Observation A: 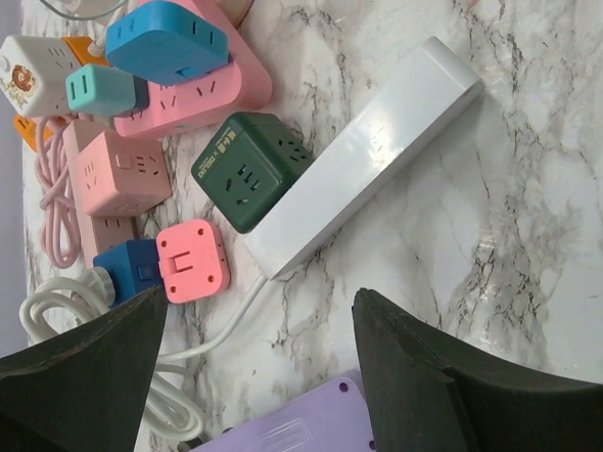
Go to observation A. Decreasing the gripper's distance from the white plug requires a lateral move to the right.
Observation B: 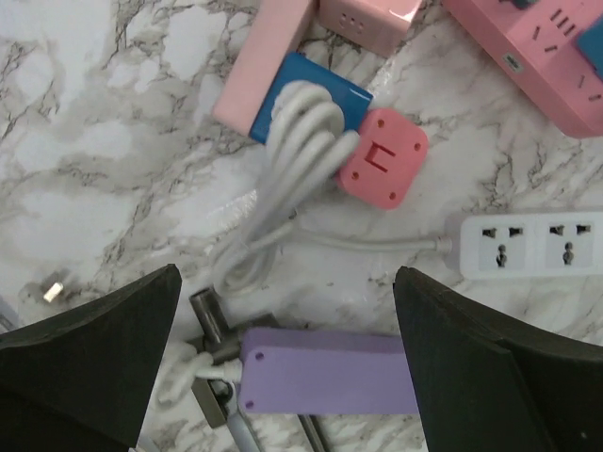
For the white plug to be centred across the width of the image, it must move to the left.
